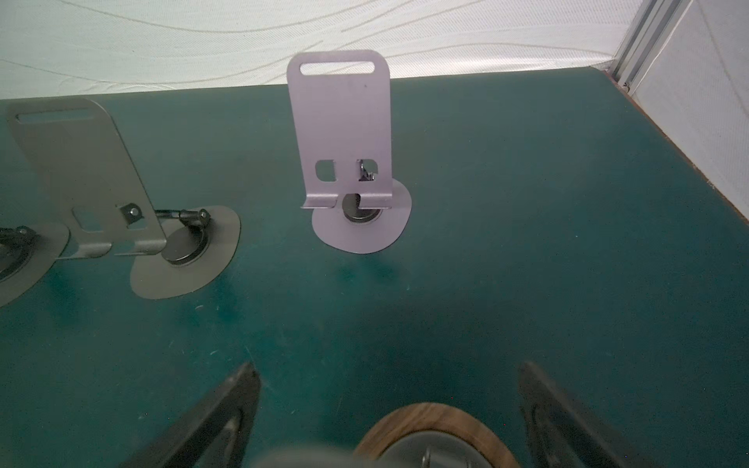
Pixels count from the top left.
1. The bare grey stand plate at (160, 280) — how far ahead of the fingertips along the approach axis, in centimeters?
10.2
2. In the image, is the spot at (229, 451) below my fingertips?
yes
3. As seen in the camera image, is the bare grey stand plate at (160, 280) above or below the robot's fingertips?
above
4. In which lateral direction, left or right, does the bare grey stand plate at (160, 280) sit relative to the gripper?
left
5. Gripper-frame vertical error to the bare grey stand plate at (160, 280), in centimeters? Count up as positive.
-3.7
